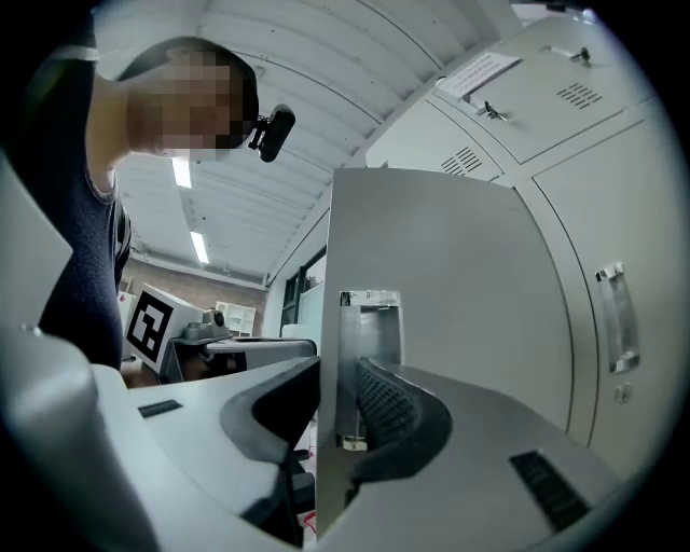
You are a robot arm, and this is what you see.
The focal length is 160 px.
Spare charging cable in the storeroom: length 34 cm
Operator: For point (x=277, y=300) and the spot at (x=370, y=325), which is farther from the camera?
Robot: point (x=277, y=300)
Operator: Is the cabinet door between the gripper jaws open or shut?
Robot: Open
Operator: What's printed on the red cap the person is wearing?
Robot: The cap is dark, not red, and no print on it can be made out.
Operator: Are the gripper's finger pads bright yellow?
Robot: No, they're black.
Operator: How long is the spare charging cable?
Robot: 34 cm
